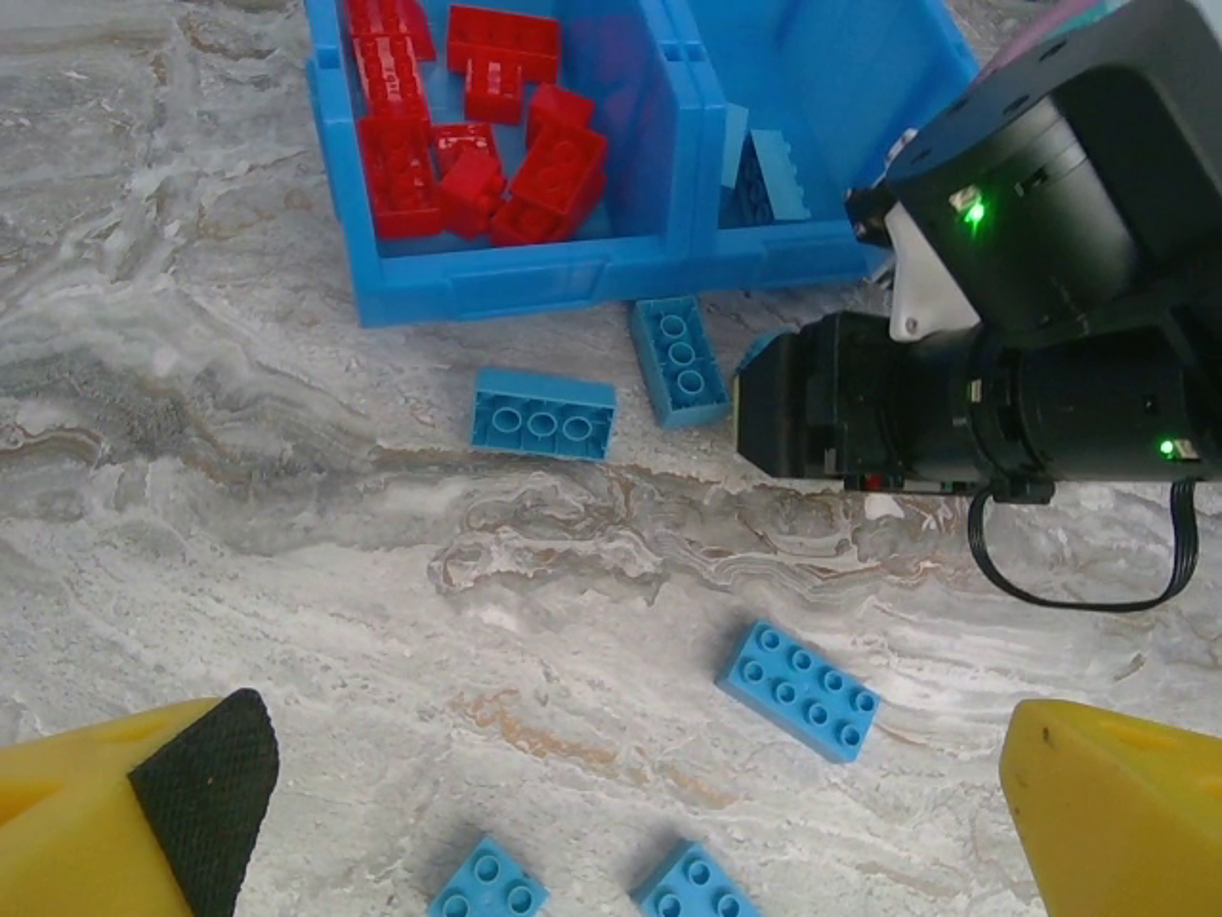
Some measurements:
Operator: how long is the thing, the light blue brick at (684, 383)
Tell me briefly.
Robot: Estimated 6.7 centimeters.
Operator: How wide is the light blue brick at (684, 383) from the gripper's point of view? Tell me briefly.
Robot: Best guess: 3.7 centimeters.
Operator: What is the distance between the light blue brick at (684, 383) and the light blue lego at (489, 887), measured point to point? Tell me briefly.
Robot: It comes to 23.1 centimeters.
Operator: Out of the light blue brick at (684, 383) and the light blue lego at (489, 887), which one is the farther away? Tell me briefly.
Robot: The light blue brick, I'd say.
